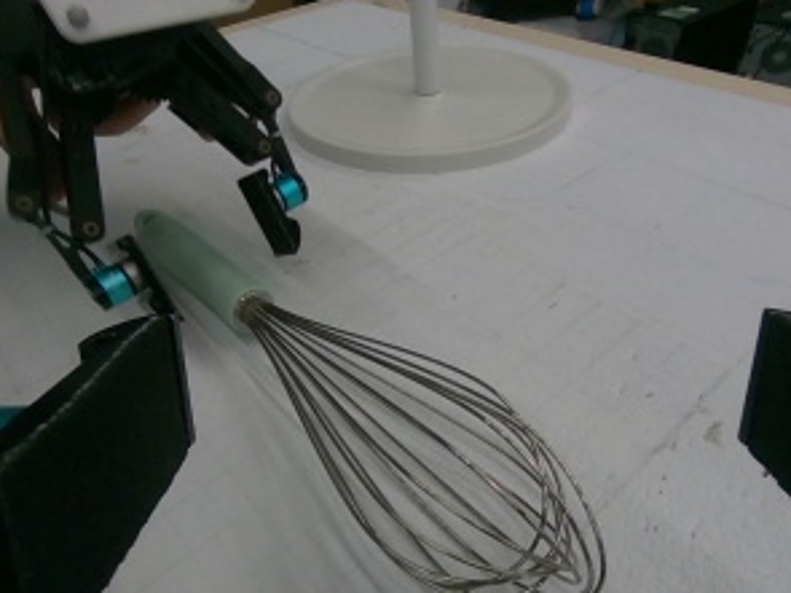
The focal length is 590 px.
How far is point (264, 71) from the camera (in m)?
0.524
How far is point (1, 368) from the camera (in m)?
0.253
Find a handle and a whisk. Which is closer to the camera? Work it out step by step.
Handle: pixel (186, 261), depth ≈ 26.7 cm
Whisk: pixel (454, 484), depth ≈ 19.5 cm
Compare the depths: 19.5 < 26.7
Closer to the camera: whisk
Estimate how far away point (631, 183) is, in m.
0.333
